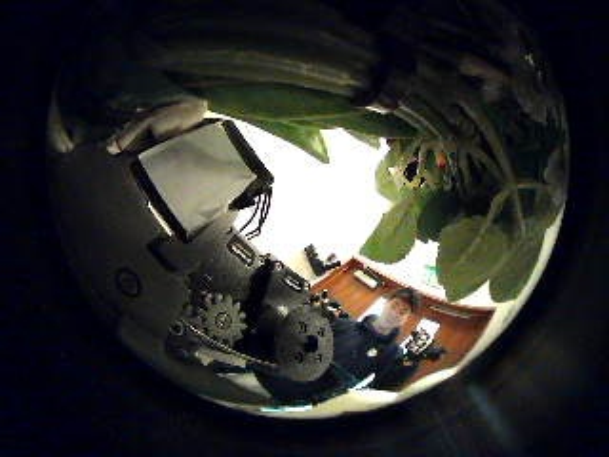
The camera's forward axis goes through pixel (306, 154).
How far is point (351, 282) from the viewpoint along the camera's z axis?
41.16 inches
